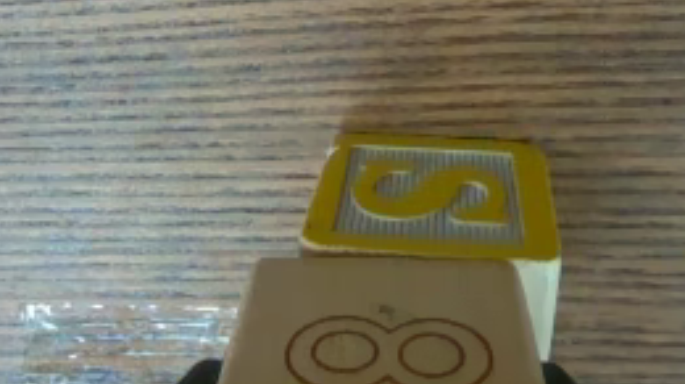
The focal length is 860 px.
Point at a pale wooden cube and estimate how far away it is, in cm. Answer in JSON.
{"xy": [383, 377], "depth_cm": 8.0}
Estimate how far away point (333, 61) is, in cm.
12.1
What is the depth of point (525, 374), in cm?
8.0
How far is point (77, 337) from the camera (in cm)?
14.4
